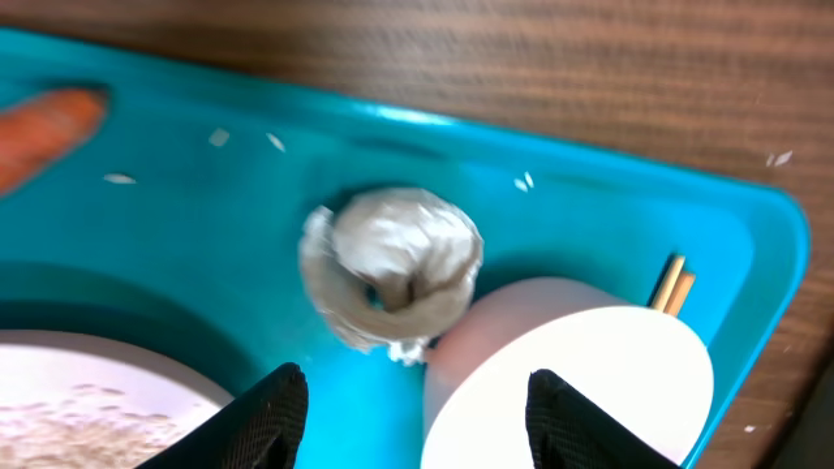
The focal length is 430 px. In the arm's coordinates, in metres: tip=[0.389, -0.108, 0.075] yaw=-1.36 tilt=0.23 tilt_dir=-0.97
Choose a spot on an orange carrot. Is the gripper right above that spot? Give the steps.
Orange carrot: at (50, 124)
Where the gripper would land: (381, 279)
Offset right in the picture ≈ -0.089 m
Offset up in the picture ≈ 0.052 m
Picture right, in the arm's axes = (cos(yaw), sin(yaw)) = (cos(-1.36), sin(-1.36)) = (0.209, -0.978)
Picture up, in the arm's axes = (-sin(yaw), cos(yaw)) = (0.978, 0.209)
Move = offset right * picture right + offset up * picture up = -0.089 * (0.209, -0.978) + 0.052 * (0.978, 0.209) = (0.032, 0.098) m
Goal = tip + move = (0.389, -0.108) + (0.032, 0.098) = (0.421, -0.010) m
Length of the move = sqrt(0.032^2 + 0.098^2) = 0.103 m
Lined up (within 0.02 m)? 0.103 >= 0.02, so no
